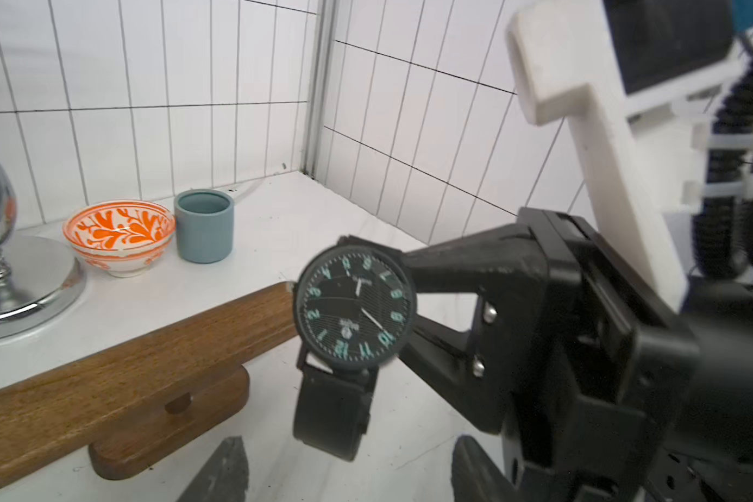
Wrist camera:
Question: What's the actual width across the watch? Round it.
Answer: 0.03 m or so.

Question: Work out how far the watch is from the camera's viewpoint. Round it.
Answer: Maybe 0.11 m.

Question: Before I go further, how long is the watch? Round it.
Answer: around 0.06 m

